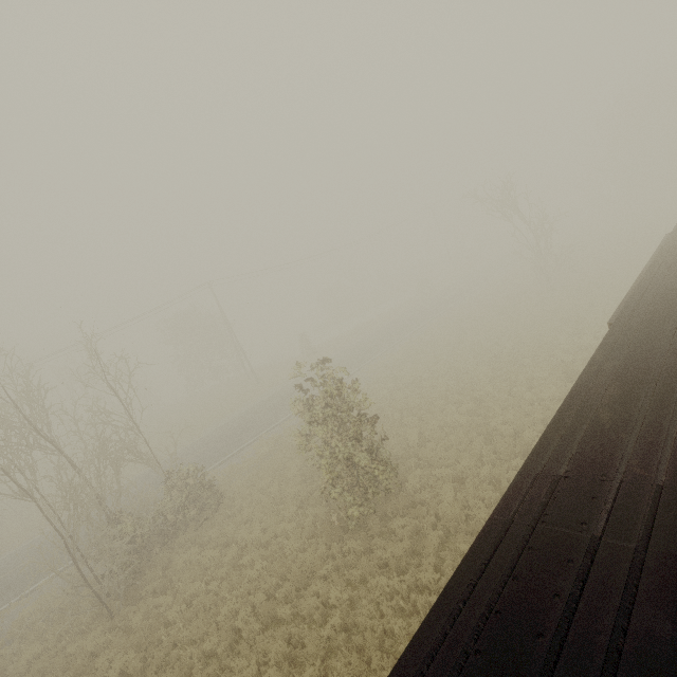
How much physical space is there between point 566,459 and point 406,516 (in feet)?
27.7

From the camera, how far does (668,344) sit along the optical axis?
16.4ft

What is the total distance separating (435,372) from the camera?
70.0 ft

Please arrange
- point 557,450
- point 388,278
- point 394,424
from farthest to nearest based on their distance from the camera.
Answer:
point 388,278 → point 394,424 → point 557,450

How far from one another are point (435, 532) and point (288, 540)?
580 centimetres

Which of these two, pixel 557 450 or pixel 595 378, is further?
pixel 595 378

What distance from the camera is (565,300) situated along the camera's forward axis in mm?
23266

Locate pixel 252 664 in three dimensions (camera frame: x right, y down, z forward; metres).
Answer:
(-2.13, 8.08, 8.38)

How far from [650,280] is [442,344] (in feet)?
60.3

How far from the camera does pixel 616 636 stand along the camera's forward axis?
2191mm

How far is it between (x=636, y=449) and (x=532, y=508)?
1.26 m

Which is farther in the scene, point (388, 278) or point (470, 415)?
point (388, 278)

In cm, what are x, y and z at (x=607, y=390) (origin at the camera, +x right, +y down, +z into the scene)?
(377, 73, 474)

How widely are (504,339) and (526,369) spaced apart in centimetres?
453

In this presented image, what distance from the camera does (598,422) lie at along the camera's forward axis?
422 cm

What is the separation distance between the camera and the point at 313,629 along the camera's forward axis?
29.2 ft

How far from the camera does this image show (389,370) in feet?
81.9

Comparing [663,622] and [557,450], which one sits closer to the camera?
[663,622]

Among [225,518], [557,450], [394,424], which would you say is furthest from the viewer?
[394,424]

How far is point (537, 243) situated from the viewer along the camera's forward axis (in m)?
26.6
